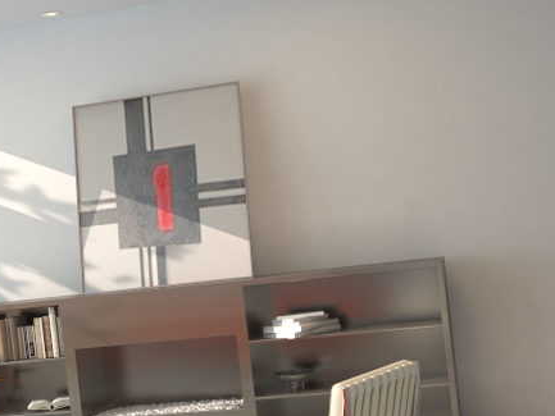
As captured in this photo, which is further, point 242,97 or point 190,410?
point 242,97

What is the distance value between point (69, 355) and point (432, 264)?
2422mm

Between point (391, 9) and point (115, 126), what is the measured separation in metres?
2.02

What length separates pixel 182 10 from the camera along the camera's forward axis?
26.3 feet

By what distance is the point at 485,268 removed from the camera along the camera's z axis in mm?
7664

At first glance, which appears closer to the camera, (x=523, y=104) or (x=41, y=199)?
(x=523, y=104)

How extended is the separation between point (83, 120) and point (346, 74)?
1.85 meters

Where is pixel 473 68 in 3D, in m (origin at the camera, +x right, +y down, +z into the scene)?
(1.27, -0.91, 7.69)

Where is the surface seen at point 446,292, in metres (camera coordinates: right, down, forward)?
(1.05, 0.53, 7.26)

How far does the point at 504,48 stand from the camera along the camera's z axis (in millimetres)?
7658

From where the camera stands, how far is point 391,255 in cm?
776

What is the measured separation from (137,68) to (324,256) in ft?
6.16

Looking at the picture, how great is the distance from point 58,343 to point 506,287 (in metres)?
2.99

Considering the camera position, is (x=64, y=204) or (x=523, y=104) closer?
(x=523, y=104)

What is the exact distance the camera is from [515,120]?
7640mm

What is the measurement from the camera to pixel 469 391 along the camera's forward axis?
7673 millimetres

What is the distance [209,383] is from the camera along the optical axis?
23.9 ft

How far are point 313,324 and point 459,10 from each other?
2.29 meters

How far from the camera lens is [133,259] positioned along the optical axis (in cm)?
771

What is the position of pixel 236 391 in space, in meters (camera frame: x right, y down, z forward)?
(-0.26, 1.17, 7.25)

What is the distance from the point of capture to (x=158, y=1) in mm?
8015
